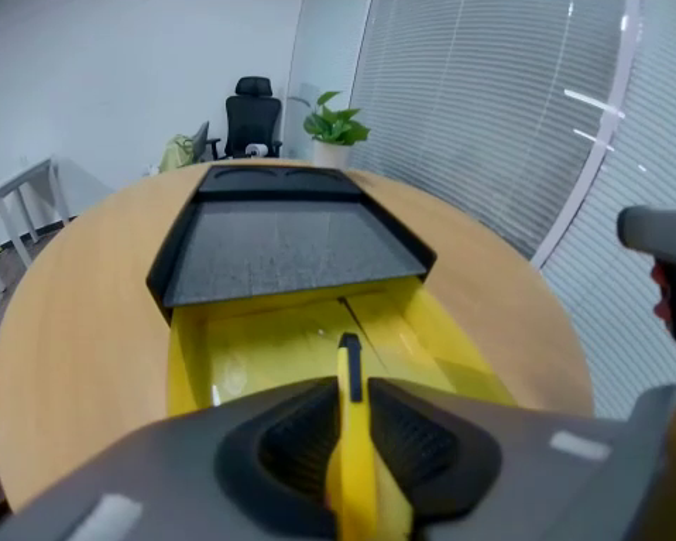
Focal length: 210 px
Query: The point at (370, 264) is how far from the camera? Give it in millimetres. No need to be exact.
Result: approximately 174 millimetres
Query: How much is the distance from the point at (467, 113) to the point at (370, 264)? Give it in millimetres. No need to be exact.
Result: approximately 726 millimetres
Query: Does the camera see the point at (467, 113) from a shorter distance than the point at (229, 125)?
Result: yes
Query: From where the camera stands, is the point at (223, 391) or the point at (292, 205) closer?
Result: the point at (223, 391)
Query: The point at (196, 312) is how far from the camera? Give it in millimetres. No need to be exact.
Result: approximately 150 millimetres
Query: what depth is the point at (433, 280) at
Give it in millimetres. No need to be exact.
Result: approximately 284 millimetres
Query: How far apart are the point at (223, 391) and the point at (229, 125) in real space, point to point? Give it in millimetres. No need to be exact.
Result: approximately 2246 millimetres
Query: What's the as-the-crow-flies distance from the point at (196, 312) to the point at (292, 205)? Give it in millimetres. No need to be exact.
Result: approximately 152 millimetres
